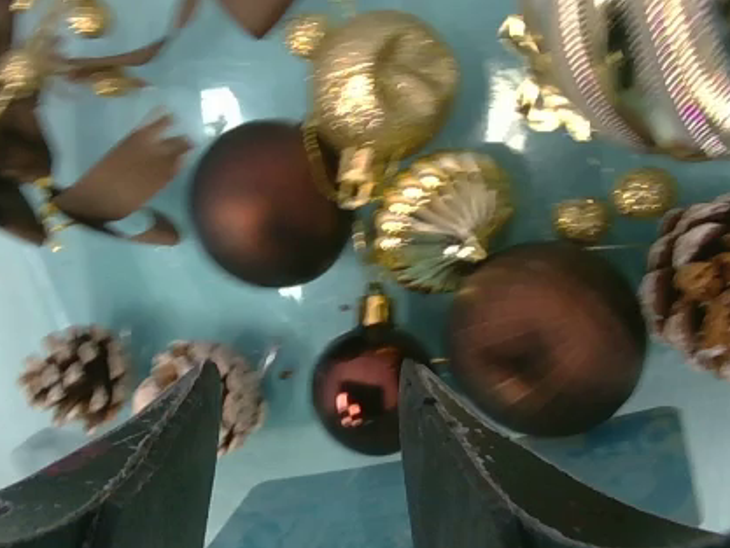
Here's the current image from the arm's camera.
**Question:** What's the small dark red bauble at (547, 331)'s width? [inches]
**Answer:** That'd be about 1.8 in.

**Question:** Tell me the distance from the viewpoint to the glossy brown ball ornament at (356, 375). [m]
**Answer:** Roughly 0.188 m.

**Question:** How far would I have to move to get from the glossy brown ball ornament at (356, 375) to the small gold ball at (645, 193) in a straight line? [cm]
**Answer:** Just about 8.9 cm.

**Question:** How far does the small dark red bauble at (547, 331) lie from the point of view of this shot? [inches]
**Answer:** Depth: 6.0 in.

